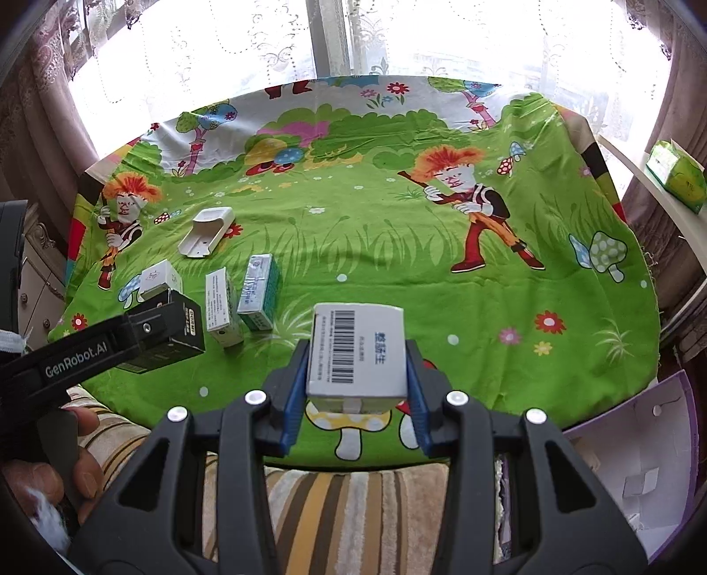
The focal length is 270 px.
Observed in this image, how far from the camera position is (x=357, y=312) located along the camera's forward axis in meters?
0.11

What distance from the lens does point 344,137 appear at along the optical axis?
0.46m

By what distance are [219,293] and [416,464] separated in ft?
0.74

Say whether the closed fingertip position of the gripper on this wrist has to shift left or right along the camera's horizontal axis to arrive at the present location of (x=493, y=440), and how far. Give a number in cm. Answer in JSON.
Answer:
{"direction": "right", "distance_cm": 3.5}

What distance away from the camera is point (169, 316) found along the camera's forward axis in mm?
134

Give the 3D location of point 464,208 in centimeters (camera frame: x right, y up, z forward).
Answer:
(14.1, 8.8, 33.4)

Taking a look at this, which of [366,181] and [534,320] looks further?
[366,181]

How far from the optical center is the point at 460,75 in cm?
44.8

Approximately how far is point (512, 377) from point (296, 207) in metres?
0.33

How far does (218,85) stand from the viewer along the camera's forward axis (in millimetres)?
465

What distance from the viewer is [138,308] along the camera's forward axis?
0.15m

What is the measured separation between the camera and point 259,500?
4.2 centimetres

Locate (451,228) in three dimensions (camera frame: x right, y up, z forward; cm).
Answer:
(11.3, 5.6, 31.0)

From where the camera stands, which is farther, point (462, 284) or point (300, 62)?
point (300, 62)

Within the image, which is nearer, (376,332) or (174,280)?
(376,332)

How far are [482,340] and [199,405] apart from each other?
10.15 inches

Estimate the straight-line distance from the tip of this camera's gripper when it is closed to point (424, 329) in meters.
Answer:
0.12

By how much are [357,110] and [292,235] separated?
0.32 meters

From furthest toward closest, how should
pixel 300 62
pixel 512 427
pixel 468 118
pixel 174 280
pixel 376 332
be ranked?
pixel 300 62 > pixel 468 118 > pixel 174 280 > pixel 376 332 > pixel 512 427

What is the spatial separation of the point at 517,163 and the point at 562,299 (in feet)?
0.66

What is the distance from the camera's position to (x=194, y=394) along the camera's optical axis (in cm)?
20.0

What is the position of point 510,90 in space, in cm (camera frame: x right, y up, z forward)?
(30.0, 36.5, 38.1)

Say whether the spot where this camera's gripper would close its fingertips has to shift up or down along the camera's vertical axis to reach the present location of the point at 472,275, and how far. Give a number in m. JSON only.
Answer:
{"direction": "up", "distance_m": 0.036}

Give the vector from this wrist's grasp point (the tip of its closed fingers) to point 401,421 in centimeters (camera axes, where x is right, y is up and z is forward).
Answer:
(3.1, -7.3, 5.2)

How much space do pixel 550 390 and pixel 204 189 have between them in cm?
59.0

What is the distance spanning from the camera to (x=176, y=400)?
195mm

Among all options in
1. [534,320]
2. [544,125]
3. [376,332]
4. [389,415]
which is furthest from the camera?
[544,125]
